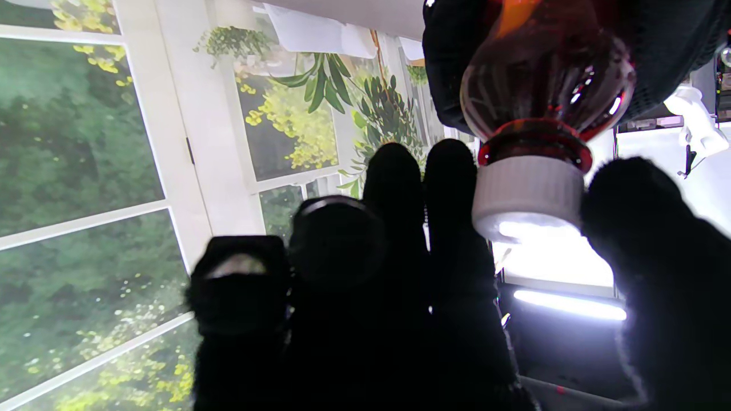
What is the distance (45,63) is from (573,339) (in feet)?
11.36

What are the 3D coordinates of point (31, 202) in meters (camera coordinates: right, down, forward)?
(-0.373, 0.000, 0.334)

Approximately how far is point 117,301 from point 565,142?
517 millimetres

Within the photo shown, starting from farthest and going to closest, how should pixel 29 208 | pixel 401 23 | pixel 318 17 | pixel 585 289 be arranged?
pixel 585 289, pixel 401 23, pixel 318 17, pixel 29 208

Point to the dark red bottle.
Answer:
[545,79]

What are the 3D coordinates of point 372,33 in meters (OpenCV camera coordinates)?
(-0.002, -0.411, 0.755)

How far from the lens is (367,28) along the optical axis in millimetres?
734

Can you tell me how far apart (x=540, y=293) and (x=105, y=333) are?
3562mm

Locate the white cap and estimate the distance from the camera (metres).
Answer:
[527, 197], 0.076 metres

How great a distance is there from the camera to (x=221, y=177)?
48.2cm

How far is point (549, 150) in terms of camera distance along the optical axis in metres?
0.08

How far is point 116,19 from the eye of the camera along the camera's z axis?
37.4 cm

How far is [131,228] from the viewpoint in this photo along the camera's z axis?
0.40m

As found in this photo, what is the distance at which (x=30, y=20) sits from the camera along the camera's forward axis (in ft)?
1.06

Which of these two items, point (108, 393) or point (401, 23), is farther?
point (401, 23)

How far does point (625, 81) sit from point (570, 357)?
3359 millimetres

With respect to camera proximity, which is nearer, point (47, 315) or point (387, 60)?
point (47, 315)

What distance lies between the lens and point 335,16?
2.004ft

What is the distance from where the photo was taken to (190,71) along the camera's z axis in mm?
437
